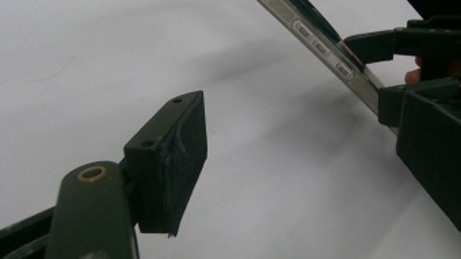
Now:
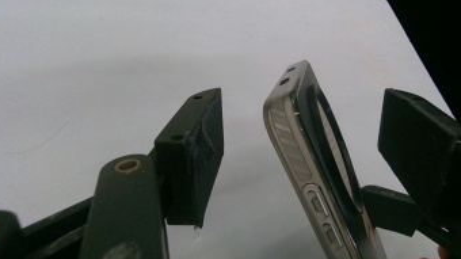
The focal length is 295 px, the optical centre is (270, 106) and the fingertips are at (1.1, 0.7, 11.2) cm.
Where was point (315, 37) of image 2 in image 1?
out of view
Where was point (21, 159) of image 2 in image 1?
[45, 85]
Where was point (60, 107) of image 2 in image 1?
[67, 42]
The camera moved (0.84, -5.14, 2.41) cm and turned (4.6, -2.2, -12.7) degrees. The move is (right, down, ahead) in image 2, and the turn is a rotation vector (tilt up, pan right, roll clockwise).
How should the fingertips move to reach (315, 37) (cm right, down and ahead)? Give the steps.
In image 1: out of view, so can't triangulate
Depth by eye: about 32.1 cm
Right of the camera = (x - centre x) * depth / focal length = (315 - 270) * 32.1 / 295 = 4.9 cm
Down from the camera = (y - centre y) * depth / focal length = (37 - 106) * 32.1 / 295 = -7.5 cm
Offset = (right, down, depth) - fingertips = (4.9, -7.5, 32.1) - (1.1, 0.7, 11.2) = (3.8, -8.2, 20.9) cm
Would closing now pinch that exact spot? no
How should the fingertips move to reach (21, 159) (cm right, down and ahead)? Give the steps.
In image 1: (45, 85)
Lens distortion: small
Without the rotation = (45, 85) rotated by (-4.6, 2.2, 12.7) degrees = (71, 63)
Disparity in y = 63 - 159 = -96 px
Pixels from centre = 63 - 106 = -43 px
Depth = (focal length * move down - pixels from centre * move ahead) / disparity = (295 * (-5.14) - (-43) * 2.41) / (-96) = (-1516.3 - (-103.63)) / (-96) = -1412.67 / (-96) = 14.7 cm
Right of the camera: about -12.6 cm
Down from the camera: about 2.7 cm
Offset = (right, down, depth) - fingertips = (-12.6, 2.7, 14.7) - (1.1, 0.7, 11.2) = (-13.7, 2.0, 3.5) cm
Would closing now pinch that exact spot? no
